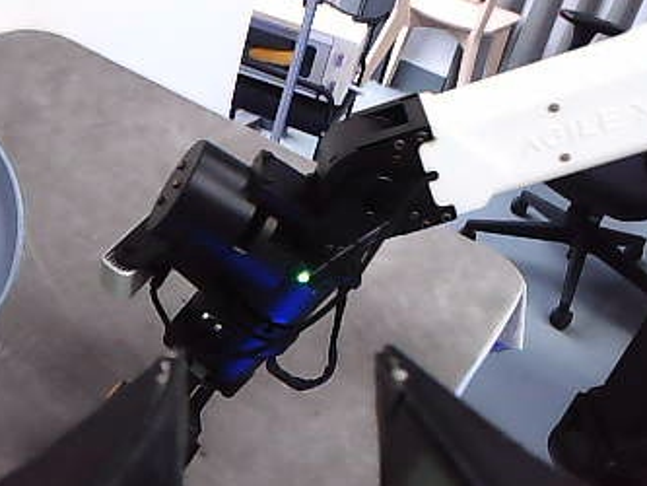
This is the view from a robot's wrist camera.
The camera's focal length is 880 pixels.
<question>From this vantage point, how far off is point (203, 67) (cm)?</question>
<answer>About 160 cm</answer>
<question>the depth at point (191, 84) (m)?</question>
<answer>About 1.60 m</answer>
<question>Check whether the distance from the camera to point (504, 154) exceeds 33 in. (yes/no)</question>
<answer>No</answer>
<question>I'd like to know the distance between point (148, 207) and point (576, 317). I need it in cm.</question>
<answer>About 174 cm</answer>
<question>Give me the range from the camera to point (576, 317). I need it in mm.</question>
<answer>About 2405 mm</answer>
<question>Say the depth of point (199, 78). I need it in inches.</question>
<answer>About 64 in</answer>
